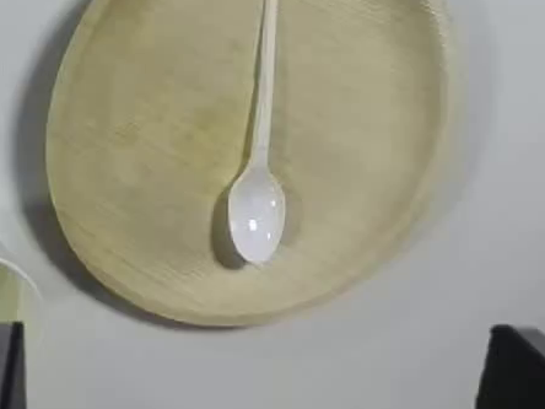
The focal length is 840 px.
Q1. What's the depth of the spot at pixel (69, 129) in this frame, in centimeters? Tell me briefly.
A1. The depth of the spot at pixel (69, 129) is 45.7 centimeters.

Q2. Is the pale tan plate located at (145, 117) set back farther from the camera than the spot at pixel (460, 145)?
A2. no

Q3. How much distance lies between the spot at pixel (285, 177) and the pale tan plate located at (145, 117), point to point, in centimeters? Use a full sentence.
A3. The estimated distance from the pale tan plate located at (145, 117) to the spot at pixel (285, 177) is 9.7 centimeters.

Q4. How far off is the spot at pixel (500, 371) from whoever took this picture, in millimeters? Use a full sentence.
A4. The spot at pixel (500, 371) appears at a camera distance of 163 millimeters.

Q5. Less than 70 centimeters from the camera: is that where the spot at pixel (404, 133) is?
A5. yes

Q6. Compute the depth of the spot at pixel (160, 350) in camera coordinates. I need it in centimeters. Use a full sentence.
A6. Along the camera's viewing axis, the spot at pixel (160, 350) is 53.4 centimeters out.

